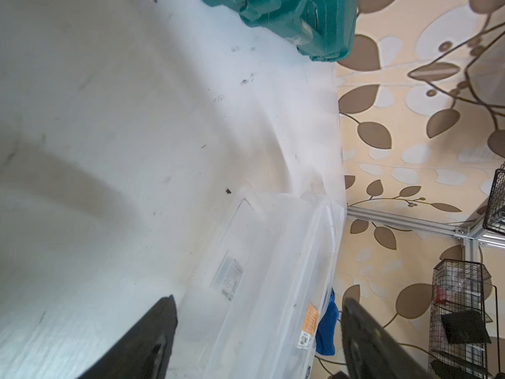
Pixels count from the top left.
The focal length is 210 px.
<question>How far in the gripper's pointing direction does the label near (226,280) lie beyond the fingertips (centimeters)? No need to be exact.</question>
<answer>8 cm</answer>
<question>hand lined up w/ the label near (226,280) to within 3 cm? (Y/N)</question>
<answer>N</answer>
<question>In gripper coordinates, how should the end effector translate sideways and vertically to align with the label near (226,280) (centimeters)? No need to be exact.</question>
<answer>3 cm to the left, then 8 cm down</answer>
